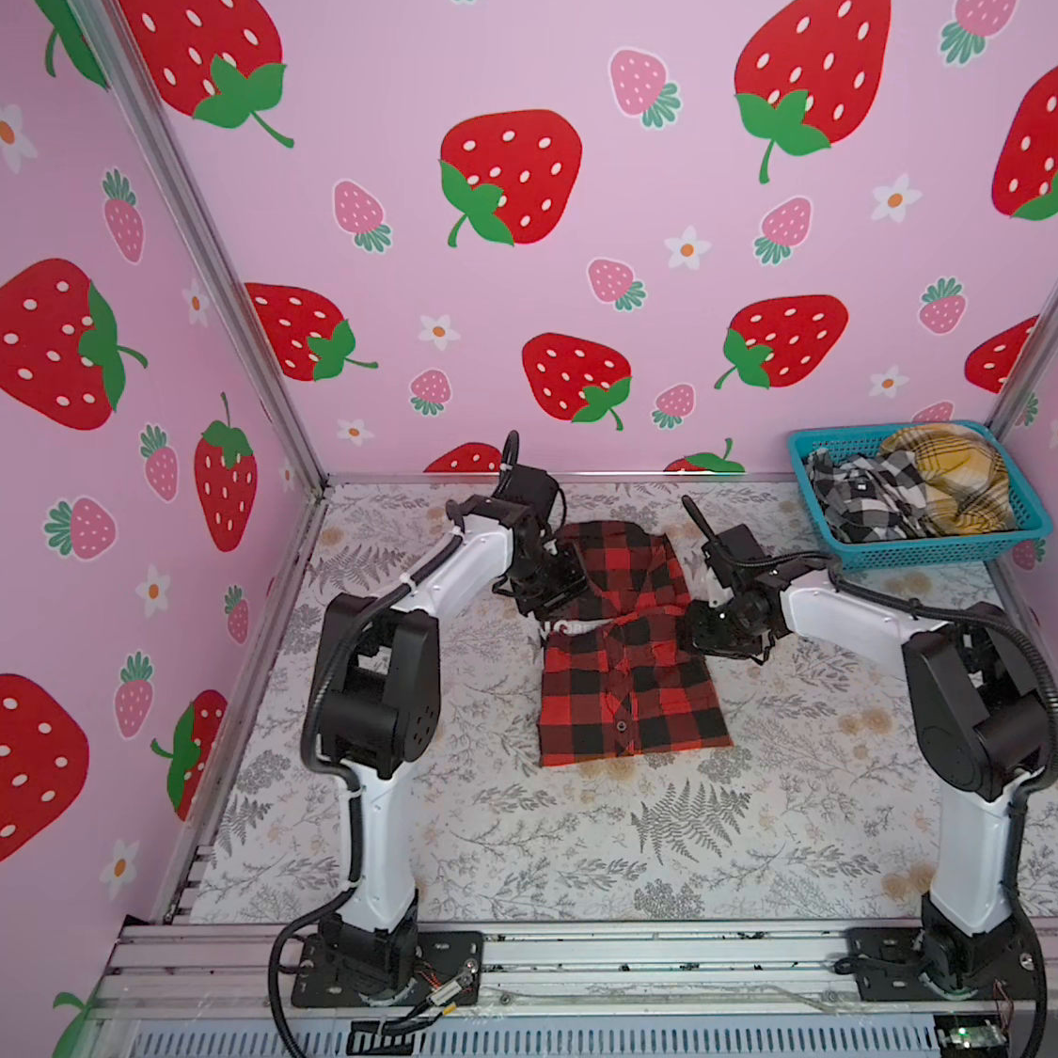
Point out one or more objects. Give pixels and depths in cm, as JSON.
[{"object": "yellow plaid shirt", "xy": [967, 486], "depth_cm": 108.5}, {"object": "teal plastic basket", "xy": [889, 494], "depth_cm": 108.2}, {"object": "aluminium front rail frame", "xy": [178, 992], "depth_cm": 74.0}, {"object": "black white plaid shirt", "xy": [881, 497], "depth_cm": 107.5}]
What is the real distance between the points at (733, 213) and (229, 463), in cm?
80.0
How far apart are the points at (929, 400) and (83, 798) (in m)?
1.285
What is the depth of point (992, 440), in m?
1.155
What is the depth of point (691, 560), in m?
1.120
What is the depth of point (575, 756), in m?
0.880
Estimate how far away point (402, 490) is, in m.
1.216
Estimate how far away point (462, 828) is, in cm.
85.5
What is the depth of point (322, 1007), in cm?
73.9
